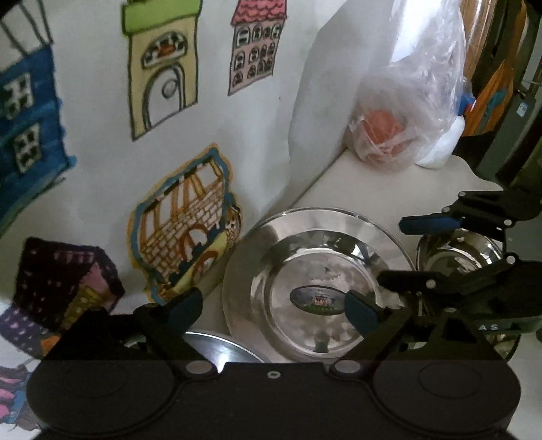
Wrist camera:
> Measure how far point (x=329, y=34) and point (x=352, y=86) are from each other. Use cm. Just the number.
10
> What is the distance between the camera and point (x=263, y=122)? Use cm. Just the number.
14
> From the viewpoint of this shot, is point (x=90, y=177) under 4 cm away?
no
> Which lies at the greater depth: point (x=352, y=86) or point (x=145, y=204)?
point (x=352, y=86)
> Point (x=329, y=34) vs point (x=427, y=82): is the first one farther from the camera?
no
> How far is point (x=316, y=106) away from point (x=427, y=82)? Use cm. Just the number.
14
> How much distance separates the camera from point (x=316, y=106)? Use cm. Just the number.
19
